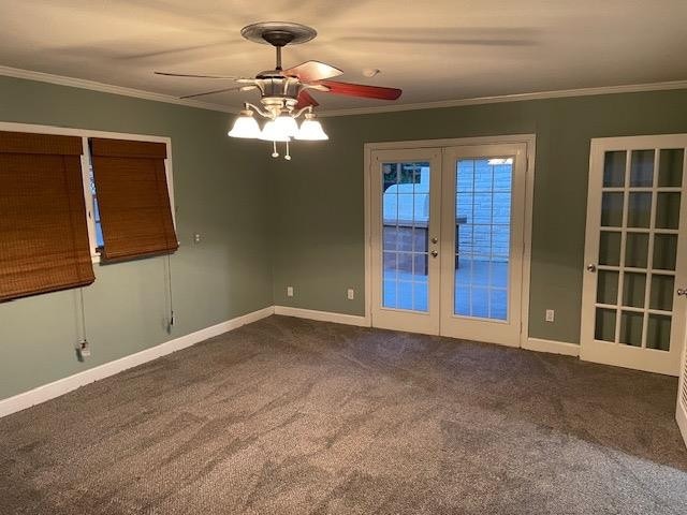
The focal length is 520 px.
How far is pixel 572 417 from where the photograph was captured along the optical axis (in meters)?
3.39

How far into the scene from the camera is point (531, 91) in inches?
170

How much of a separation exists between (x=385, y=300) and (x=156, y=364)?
7.64ft

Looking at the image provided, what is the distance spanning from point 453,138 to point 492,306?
1.62 metres

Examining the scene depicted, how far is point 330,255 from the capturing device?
18.5 ft

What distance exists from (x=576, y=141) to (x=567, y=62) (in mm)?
1212

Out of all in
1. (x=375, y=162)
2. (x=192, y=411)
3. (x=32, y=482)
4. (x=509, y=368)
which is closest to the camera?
(x=32, y=482)

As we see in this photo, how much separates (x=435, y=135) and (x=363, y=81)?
1.37 m

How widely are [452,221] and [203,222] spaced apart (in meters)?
2.39

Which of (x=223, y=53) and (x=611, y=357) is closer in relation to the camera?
(x=223, y=53)

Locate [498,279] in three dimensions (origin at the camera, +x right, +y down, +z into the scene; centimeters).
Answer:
(145, 21, 482)

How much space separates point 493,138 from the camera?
15.1ft

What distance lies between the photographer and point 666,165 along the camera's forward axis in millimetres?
3992

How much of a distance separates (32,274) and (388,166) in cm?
322

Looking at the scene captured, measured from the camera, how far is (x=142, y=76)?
365cm

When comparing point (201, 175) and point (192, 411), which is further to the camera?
point (201, 175)

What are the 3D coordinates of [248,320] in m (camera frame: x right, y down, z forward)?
(-1.04, 0.69, 5.64)

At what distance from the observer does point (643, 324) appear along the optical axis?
4.17 m

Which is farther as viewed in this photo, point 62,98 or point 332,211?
point 332,211

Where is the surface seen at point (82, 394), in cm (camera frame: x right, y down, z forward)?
(-194, 101, 382)

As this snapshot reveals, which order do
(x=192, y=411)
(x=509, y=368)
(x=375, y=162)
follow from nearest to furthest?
(x=192, y=411), (x=509, y=368), (x=375, y=162)

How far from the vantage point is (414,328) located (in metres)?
5.29

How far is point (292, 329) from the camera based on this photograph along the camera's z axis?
5418 millimetres
